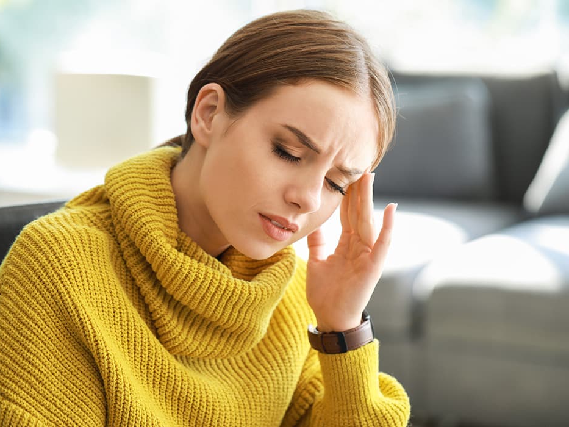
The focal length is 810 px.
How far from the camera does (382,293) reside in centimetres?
253

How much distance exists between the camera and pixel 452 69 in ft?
12.5

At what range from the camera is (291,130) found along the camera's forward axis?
1073mm

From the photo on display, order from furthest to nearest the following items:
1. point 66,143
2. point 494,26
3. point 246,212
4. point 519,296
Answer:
point 494,26, point 66,143, point 519,296, point 246,212

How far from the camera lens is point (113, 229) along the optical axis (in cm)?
113

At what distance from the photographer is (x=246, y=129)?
109 centimetres

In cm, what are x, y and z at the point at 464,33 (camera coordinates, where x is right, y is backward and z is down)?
(97, -435, -97)

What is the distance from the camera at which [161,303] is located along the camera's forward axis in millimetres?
1114

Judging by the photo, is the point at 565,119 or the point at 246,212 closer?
the point at 246,212

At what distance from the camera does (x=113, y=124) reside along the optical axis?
3342mm

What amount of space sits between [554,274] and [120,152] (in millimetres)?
1824

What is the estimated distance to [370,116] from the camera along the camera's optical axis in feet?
3.72

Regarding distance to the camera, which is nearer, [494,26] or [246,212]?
[246,212]

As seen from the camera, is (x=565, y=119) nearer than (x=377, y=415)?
No

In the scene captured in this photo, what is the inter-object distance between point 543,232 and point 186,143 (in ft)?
6.50

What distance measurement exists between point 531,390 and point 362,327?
4.45ft

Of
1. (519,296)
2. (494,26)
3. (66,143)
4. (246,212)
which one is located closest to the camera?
(246,212)

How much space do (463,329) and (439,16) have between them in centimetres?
240

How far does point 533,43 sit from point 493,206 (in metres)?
1.18

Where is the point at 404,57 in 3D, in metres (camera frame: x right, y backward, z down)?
(0.67, -4.51, -0.87)

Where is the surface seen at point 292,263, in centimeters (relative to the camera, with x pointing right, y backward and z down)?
(1, -123, 8)

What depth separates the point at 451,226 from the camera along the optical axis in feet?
10.2

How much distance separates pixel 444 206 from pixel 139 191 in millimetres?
2535
